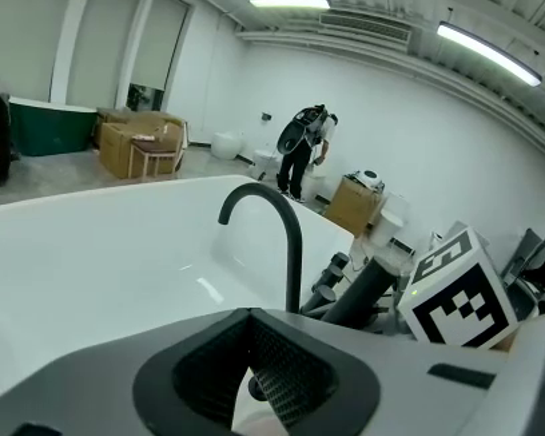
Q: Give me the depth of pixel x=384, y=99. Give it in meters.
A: 2.76
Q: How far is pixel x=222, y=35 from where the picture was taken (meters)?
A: 2.95
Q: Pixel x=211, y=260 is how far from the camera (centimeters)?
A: 114
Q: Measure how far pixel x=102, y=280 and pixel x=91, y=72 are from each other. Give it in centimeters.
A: 315
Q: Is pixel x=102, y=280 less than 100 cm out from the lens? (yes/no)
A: yes
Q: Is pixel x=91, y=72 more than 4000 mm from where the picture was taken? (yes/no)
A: no
